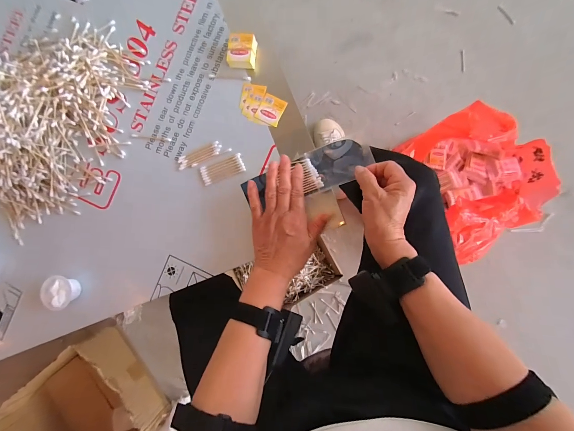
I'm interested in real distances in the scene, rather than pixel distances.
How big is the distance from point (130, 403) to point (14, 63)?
876 millimetres

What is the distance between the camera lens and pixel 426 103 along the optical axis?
2.770 ft

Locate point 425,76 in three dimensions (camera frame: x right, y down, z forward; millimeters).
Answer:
(445, -448, 844)

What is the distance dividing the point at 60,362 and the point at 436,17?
1592mm

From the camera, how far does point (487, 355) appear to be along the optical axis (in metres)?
0.244

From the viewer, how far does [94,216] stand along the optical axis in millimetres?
451

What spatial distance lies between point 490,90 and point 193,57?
35.04 inches

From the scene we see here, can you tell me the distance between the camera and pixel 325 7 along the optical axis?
0.894 m

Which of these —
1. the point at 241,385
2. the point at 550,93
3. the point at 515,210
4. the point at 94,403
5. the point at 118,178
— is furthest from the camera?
the point at 94,403

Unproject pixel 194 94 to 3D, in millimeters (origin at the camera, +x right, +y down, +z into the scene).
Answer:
(-158, -205, 446)

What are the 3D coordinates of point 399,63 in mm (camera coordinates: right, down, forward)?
(366, -493, 851)

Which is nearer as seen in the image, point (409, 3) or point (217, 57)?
point (217, 57)

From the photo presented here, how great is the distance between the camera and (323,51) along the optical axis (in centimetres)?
88.4

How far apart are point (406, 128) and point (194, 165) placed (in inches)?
28.16

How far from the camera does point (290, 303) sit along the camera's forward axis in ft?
2.653

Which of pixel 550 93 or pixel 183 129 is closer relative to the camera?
pixel 183 129

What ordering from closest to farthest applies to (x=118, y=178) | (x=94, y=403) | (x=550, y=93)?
(x=118, y=178)
(x=550, y=93)
(x=94, y=403)

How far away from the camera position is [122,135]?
0.455m

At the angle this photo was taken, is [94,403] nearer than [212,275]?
No

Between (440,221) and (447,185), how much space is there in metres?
0.391

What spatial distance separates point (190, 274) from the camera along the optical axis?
0.432 m

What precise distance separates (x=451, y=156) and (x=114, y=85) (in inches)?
30.90

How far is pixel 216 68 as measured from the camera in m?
0.442
